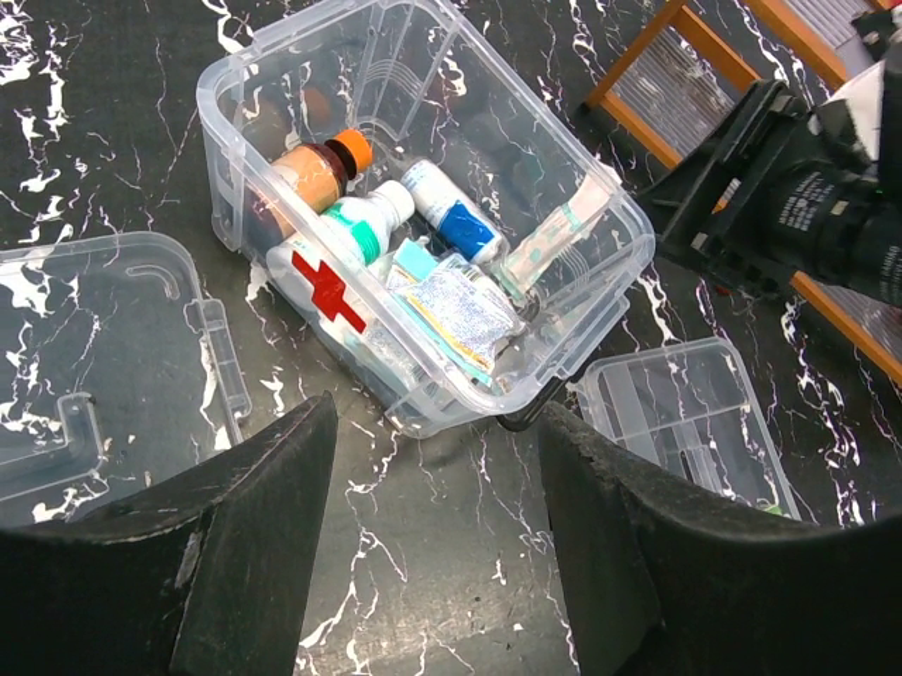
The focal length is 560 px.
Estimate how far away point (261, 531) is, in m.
0.092
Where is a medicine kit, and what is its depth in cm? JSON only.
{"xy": [465, 303], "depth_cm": 35.4}
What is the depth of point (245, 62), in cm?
25.9
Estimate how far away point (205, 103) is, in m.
0.248
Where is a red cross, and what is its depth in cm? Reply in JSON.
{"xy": [330, 288], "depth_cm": 28.9}
